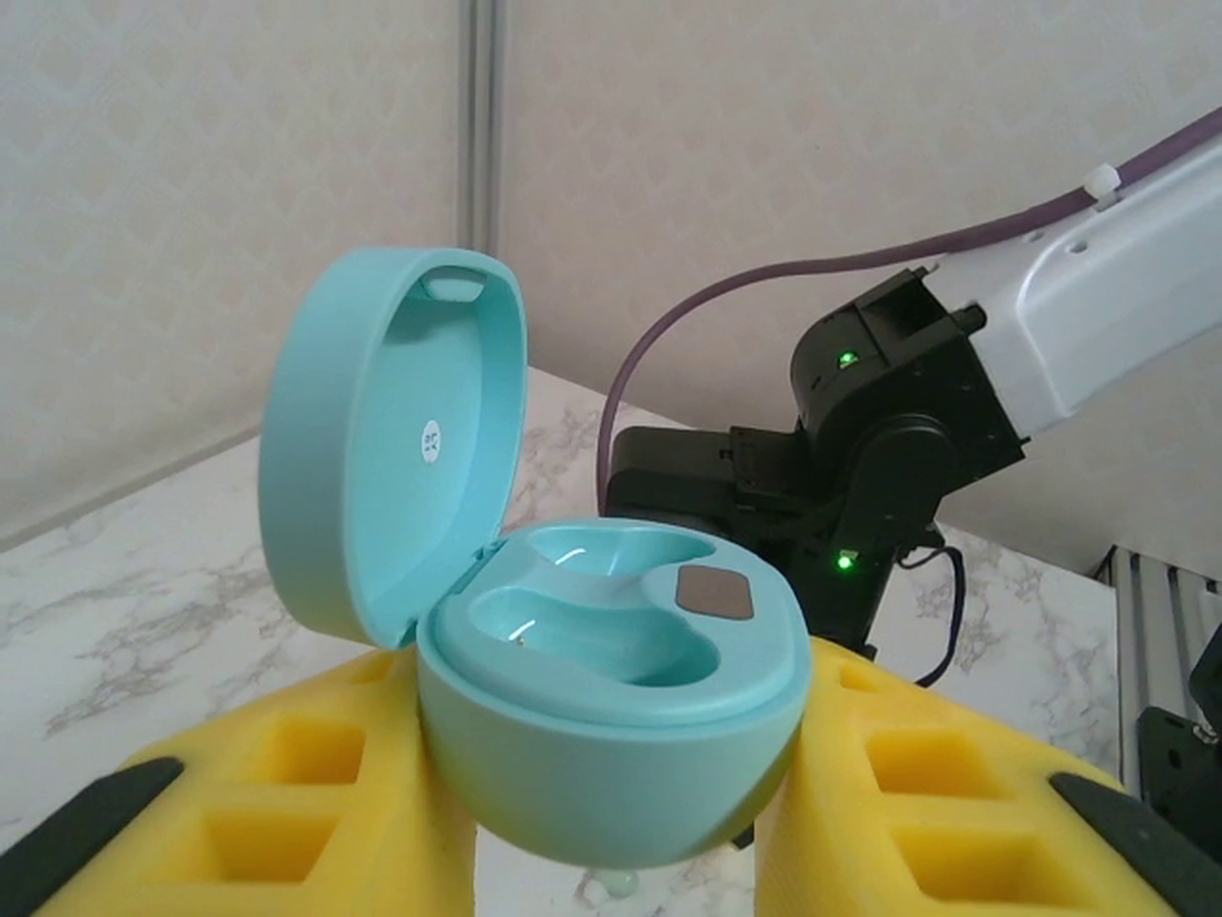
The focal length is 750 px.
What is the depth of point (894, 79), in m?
0.612
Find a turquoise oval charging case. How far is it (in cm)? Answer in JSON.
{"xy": [617, 663], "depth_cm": 7.6}
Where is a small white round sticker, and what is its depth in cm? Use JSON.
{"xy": [430, 440], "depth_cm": 9.6}
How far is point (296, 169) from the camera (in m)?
0.647
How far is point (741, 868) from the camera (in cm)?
38.3
